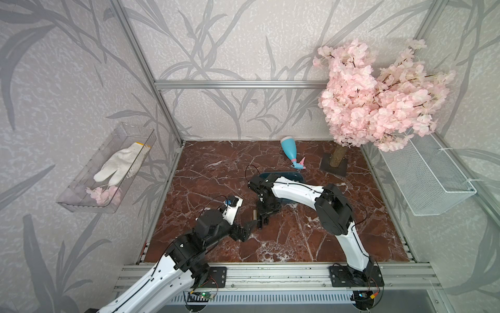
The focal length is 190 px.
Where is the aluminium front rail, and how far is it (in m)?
(287, 277), 0.762 m
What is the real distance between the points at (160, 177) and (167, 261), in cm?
65.5
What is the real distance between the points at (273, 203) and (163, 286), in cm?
43.8
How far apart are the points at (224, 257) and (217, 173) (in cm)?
44.0
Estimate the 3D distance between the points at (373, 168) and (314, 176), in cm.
39.1
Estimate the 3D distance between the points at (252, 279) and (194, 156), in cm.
72.6
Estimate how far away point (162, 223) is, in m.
0.893
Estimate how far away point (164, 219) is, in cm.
90.5
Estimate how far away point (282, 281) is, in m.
0.746
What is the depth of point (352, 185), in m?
1.025
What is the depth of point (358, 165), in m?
1.113
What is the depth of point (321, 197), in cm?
55.5
